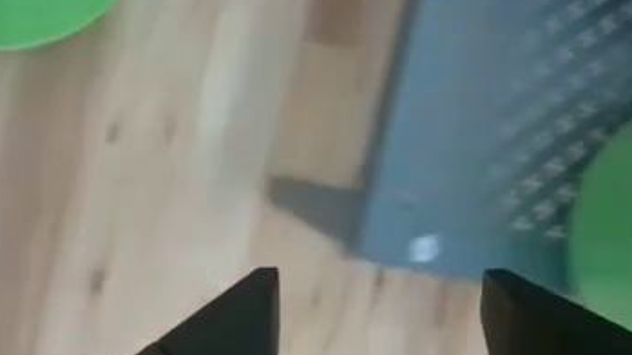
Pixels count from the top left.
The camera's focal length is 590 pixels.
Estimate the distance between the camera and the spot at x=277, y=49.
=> 12.5 inches
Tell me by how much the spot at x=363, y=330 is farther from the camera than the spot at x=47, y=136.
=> 2.4 inches
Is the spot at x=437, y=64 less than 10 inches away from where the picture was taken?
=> yes
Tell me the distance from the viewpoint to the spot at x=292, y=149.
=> 12.7 inches
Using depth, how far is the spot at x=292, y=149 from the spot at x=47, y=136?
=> 4.8 inches
